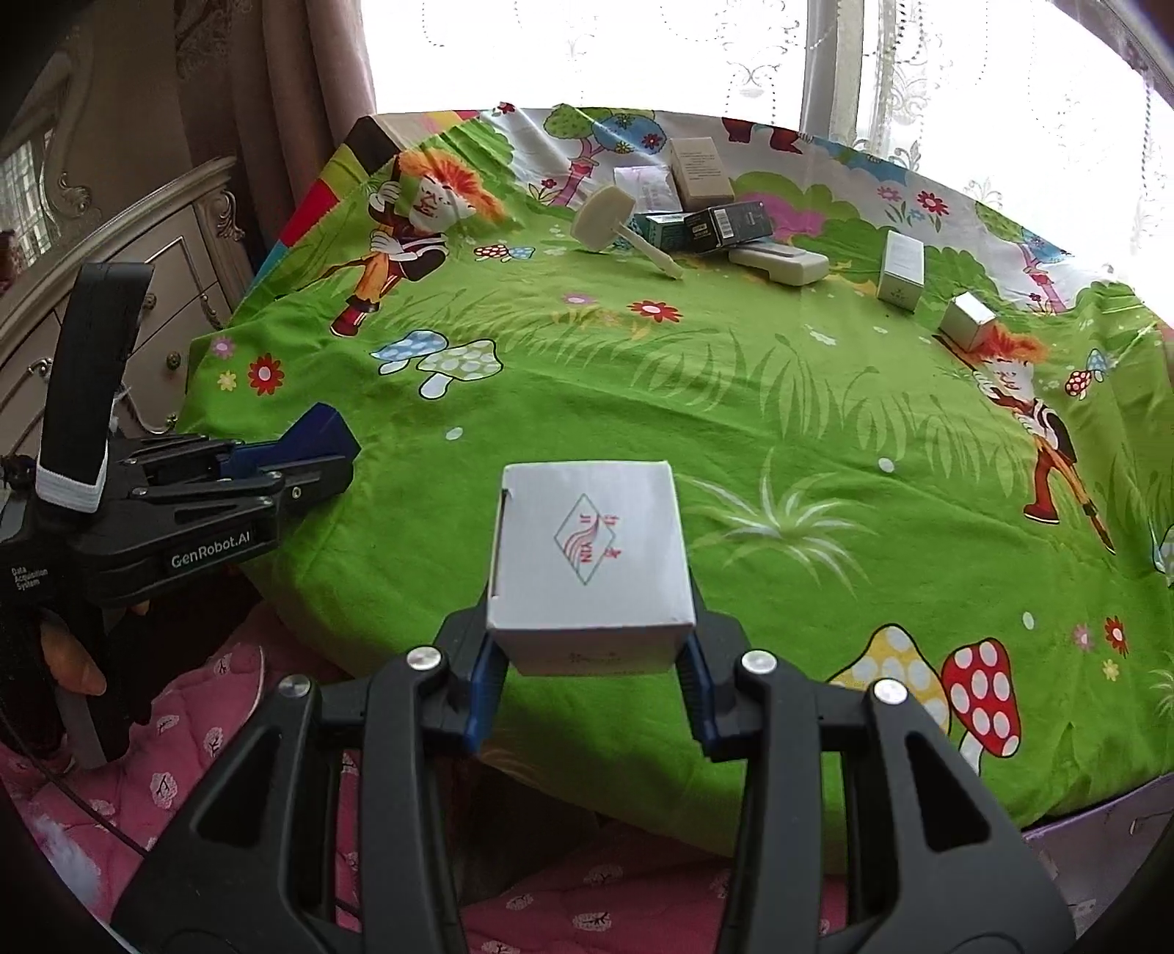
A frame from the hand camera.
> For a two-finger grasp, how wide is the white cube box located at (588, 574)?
Roughly 4 cm.
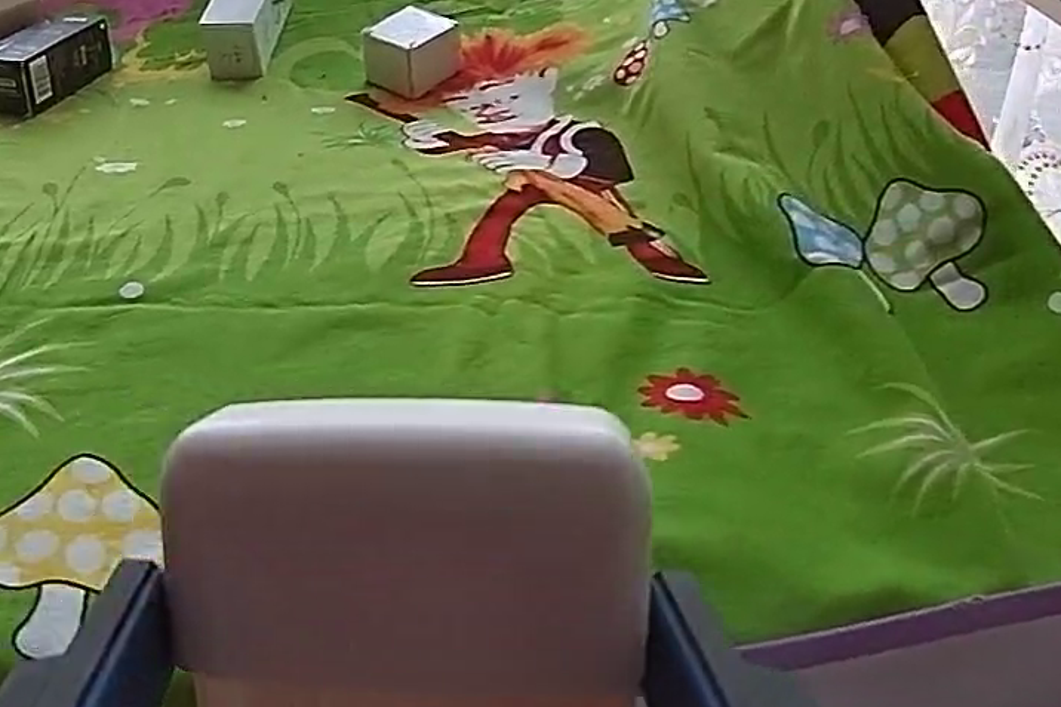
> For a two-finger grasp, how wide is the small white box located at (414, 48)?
Roughly 5 cm.
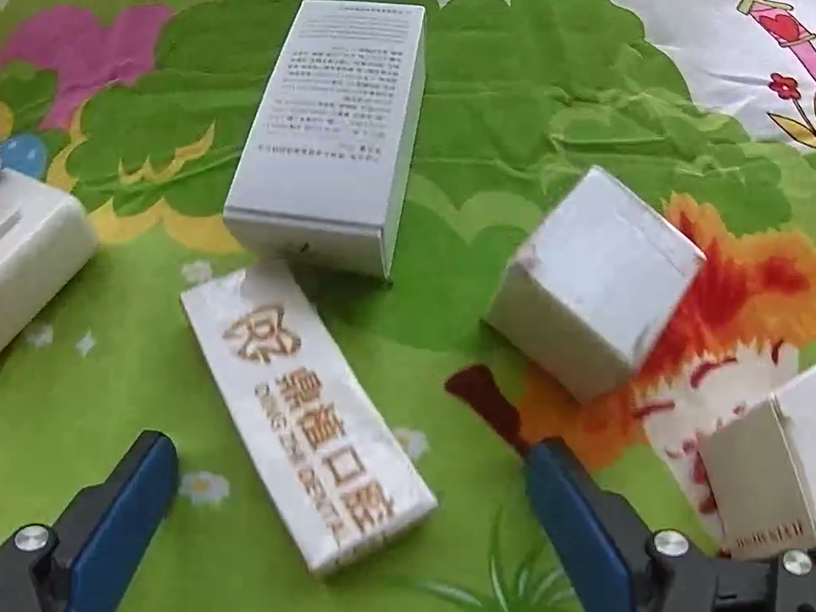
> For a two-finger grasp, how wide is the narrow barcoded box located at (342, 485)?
Roughly 3 cm.
